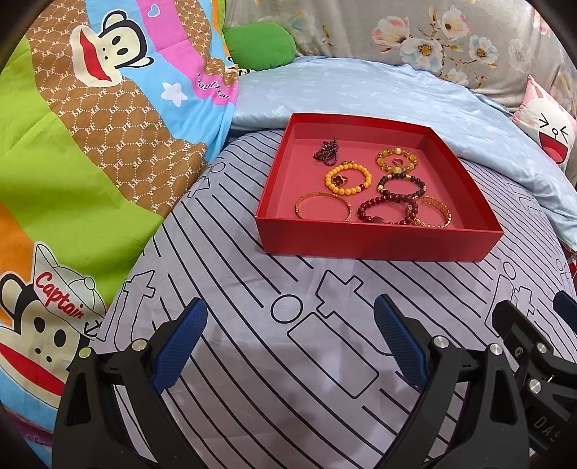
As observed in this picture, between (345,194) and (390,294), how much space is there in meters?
0.130

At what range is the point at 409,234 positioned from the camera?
16.1 cm

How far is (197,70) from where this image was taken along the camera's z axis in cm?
38.2

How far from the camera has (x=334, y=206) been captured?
24.4 cm

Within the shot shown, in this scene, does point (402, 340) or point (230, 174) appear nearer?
point (402, 340)

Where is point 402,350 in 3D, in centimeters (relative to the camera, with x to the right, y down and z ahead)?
(4.6, 4.7, 7.2)

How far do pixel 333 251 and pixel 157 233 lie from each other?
0.675 ft

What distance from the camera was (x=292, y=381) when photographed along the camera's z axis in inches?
5.39

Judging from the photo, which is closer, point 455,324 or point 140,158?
point 455,324

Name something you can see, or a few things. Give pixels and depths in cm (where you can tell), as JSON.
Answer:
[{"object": "dark red bead bracelet", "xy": [388, 211]}, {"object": "orange bead bracelet", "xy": [348, 179]}, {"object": "thin gold bangle", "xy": [323, 206]}, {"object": "light blue blanket", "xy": [361, 90], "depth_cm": 45.2}, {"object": "red tray", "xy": [375, 242], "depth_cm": 17.4}, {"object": "striped bed sheet", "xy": [252, 361], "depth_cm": 14.8}]

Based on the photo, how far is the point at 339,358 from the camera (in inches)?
5.70

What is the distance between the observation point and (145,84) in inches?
10.09

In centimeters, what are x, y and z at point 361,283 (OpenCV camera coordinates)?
(6.4, 4.2, 18.3)

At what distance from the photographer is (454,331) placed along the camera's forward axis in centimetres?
14.1

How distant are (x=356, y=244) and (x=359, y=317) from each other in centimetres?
6.0

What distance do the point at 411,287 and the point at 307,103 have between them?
370mm

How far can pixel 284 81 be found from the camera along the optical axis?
52.9cm
